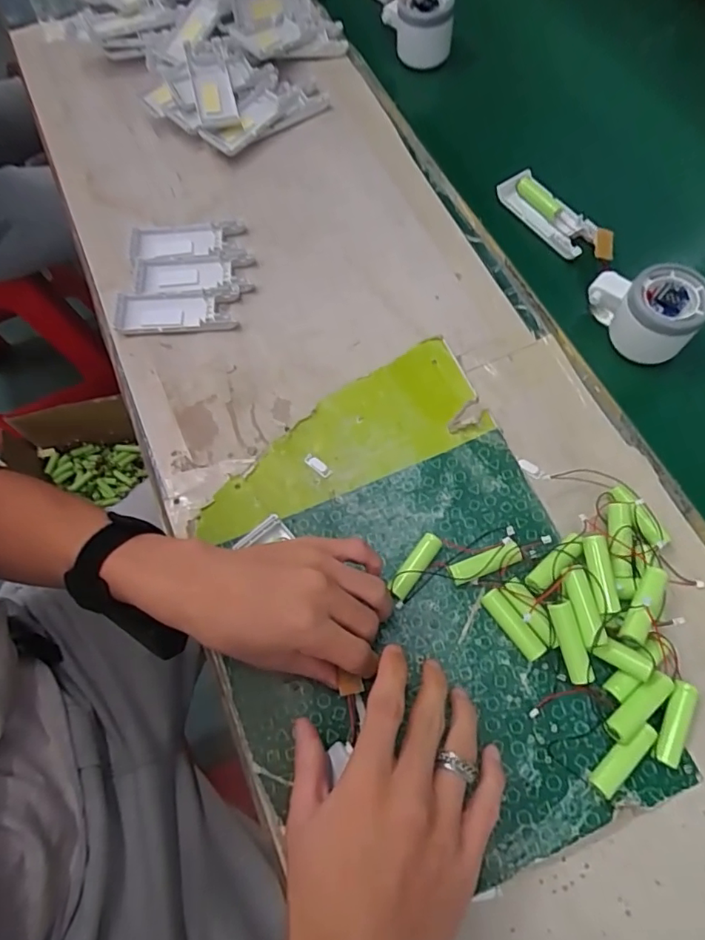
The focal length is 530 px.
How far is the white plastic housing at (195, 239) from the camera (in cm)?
49.0
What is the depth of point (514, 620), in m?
0.341
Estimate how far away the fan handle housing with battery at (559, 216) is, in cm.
49.0
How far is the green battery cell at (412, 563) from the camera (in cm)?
36.2
